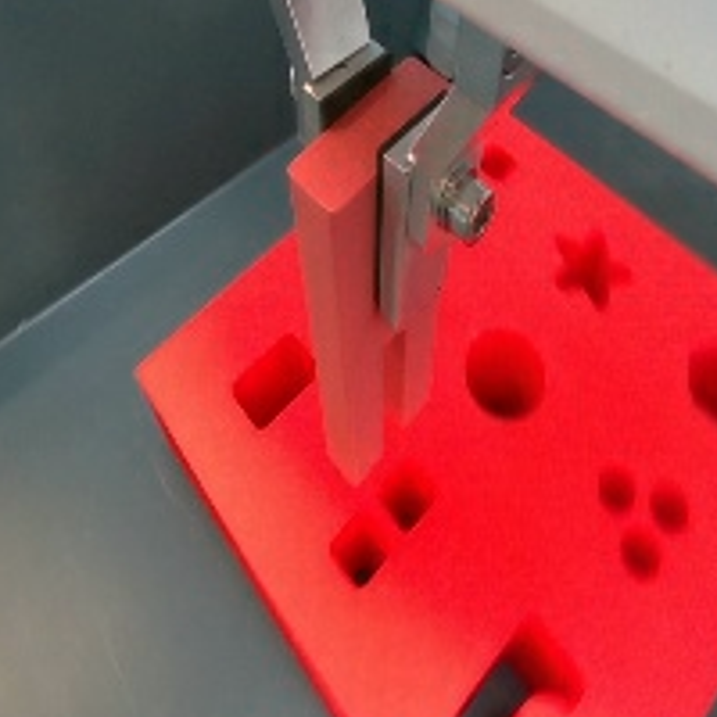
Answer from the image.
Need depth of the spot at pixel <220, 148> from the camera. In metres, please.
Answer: 0.365 m
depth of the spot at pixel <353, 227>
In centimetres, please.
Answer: 12.4 cm
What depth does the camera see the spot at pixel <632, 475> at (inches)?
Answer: 8.8 in
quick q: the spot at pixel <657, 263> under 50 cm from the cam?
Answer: Yes
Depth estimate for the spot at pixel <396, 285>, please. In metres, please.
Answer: 0.138 m
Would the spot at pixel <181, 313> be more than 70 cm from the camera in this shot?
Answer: No
